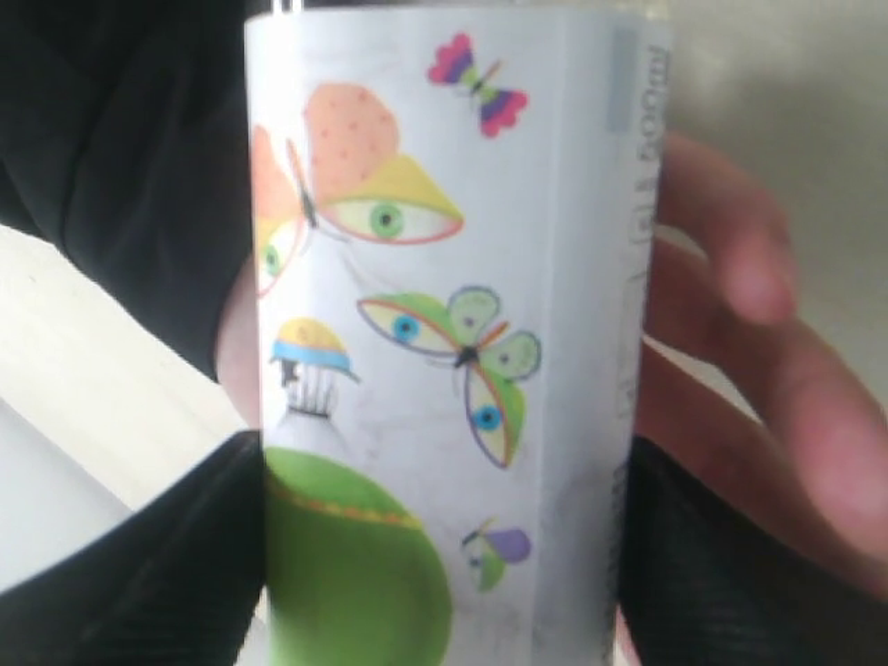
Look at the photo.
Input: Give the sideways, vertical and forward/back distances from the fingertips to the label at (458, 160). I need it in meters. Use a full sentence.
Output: The move is 0.000 metres right, 0.060 metres up and 0.027 metres back.
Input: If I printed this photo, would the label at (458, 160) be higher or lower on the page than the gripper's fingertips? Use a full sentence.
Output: The label at (458, 160) is higher in the photo.
